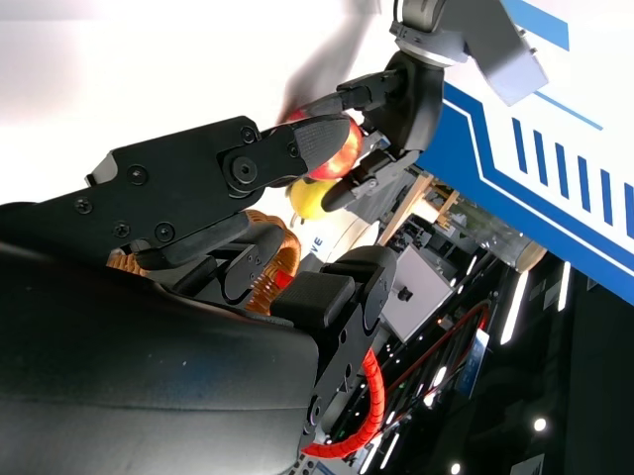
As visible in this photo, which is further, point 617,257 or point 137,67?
point 617,257

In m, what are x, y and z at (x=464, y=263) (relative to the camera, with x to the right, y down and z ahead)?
(2.654, 0.431, 7.179)

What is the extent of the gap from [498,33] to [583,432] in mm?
3917

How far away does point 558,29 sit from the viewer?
2.845 ft

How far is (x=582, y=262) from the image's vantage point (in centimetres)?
116.9

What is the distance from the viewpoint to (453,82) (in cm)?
115.1

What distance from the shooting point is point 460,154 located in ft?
4.106

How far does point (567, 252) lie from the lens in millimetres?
1186

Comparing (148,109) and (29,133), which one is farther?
(148,109)

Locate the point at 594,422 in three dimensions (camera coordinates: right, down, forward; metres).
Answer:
(2.228, 1.475, 3.126)

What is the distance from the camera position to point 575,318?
4.103 meters

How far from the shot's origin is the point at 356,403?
6576 millimetres

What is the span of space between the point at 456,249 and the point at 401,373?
247.8 cm

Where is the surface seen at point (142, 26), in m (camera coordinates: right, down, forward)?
(-0.090, -0.109, 0.196)

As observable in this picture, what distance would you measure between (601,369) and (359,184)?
4.049 meters

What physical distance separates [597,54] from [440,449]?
4825 millimetres

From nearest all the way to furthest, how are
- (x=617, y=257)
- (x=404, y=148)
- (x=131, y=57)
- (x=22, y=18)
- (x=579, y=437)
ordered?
(x=22, y=18), (x=131, y=57), (x=404, y=148), (x=617, y=257), (x=579, y=437)

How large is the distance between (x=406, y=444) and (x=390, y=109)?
19.273 ft

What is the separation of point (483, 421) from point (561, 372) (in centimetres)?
102.8

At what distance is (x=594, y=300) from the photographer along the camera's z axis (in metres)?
4.015

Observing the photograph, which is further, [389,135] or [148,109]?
[389,135]

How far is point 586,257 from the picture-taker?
1.159 metres

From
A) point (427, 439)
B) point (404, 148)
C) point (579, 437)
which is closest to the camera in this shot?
point (404, 148)
